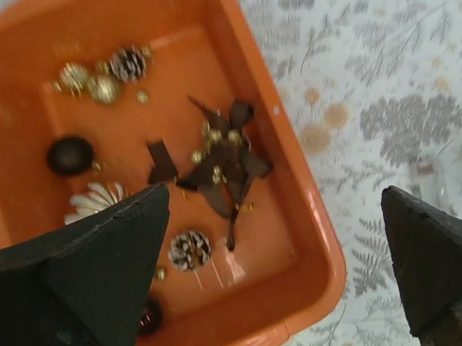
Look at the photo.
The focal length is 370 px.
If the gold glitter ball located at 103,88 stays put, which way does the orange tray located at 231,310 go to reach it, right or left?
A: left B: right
A
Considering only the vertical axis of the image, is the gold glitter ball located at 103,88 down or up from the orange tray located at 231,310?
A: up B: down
A
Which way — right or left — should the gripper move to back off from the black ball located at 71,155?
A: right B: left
A
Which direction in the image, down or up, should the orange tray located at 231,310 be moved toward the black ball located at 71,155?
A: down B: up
B
